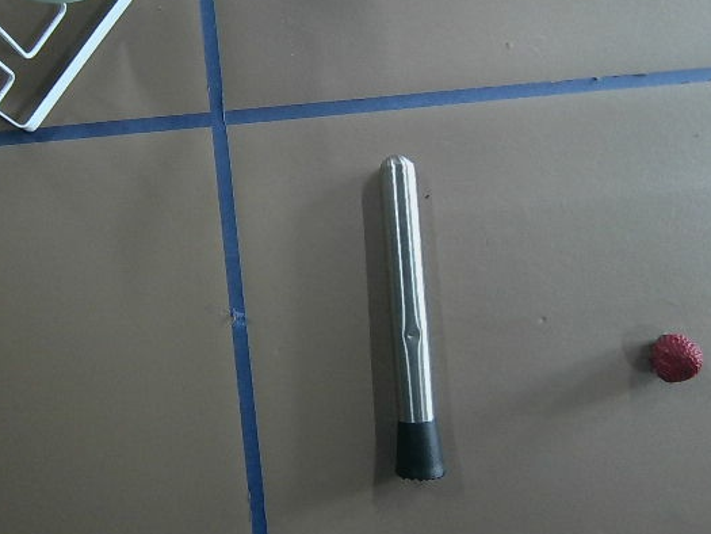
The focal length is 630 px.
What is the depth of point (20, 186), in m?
0.414
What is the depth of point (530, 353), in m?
0.430
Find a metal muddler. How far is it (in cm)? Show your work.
Pixel: (419, 449)
Edges: (404, 157), (420, 479)
Apparent size = √((420 - 404)² + (479 - 157)²) = 322 px
Actual size ≈ 20.6 cm
Distance = focal length × actual size / apparent size = 630 × 20.6 / 322 = 40.3 cm
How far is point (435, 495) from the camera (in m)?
0.420
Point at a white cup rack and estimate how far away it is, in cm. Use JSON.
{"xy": [56, 60], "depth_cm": 41.8}
